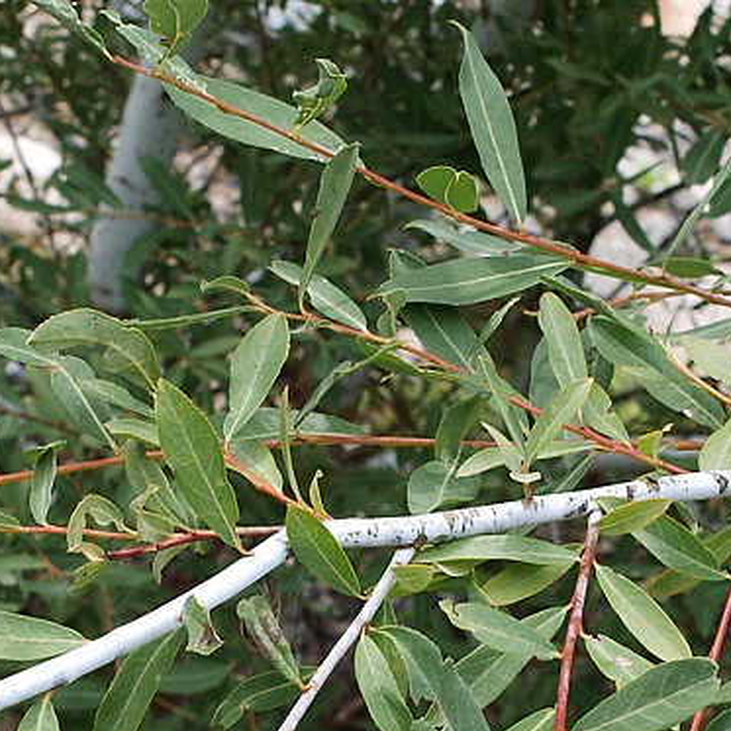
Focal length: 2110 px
Q1. I need to know if pixel (x=584, y=61) is closer than 30 centimetres to the camera. (Y/N)
A1. N

Q2. Say the depth of the slender stem seen at (x=698, y=720).
A2. About 45.4 centimetres

Q3. How far away from the viewer does pixel (x=530, y=87) sit?
A3. About 82.8 centimetres

Q4. Tell me how far into the scene the light-colored tree trunk seen at (x=134, y=185) sits, measured from the camera.
A4. About 86.3 centimetres

